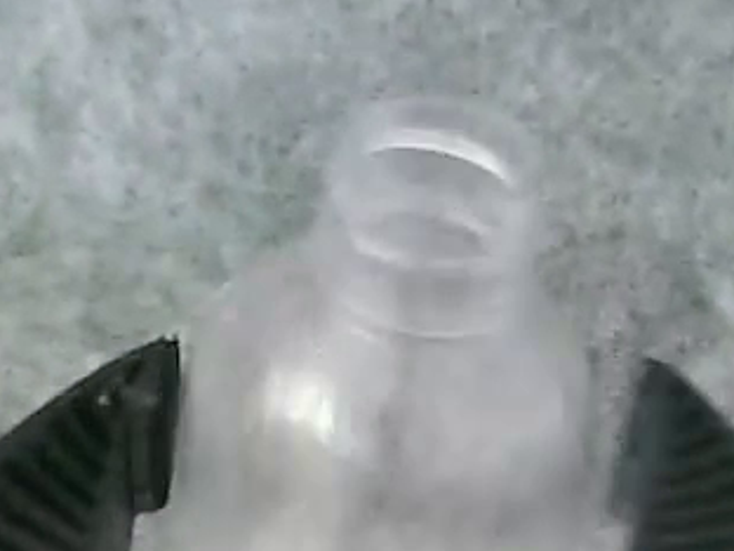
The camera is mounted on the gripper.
Query: Please give distance of point (285, 234) from point (12, 396). (in cm) A rough figure will do. Number only.
Result: 5
Query: Point (34, 180): less than 35 cm from camera?
Result: yep
Query: nearer the camera? point (612, 156) or point (671, 519)
Result: point (671, 519)
